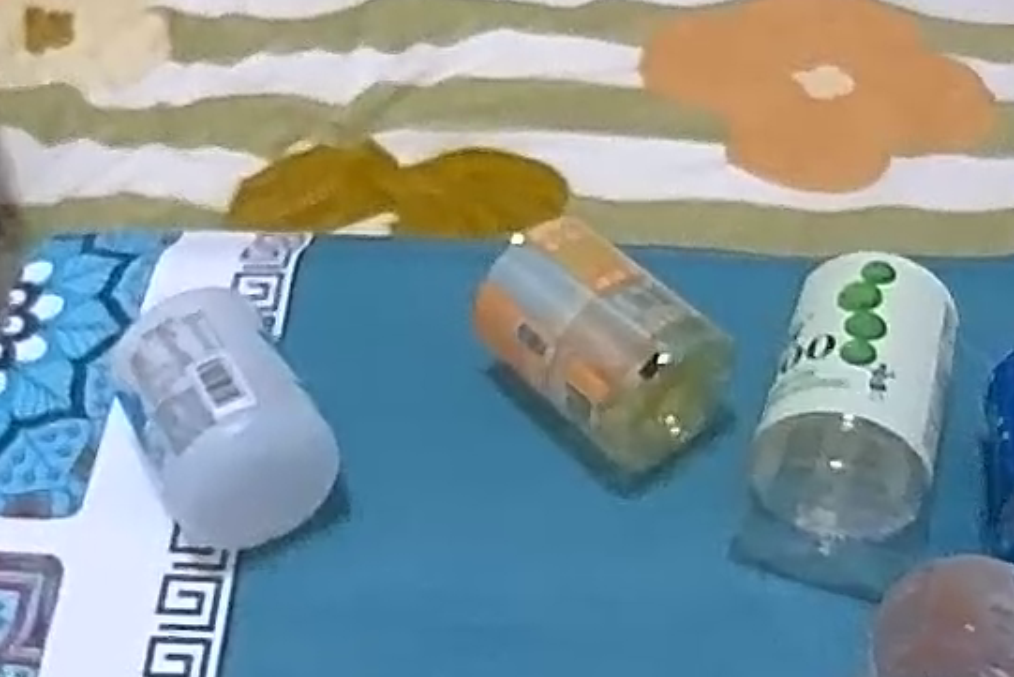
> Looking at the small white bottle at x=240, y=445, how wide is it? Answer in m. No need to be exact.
0.06 meters
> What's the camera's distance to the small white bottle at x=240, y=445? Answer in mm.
352 millimeters
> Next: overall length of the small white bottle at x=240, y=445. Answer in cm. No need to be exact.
9 centimeters
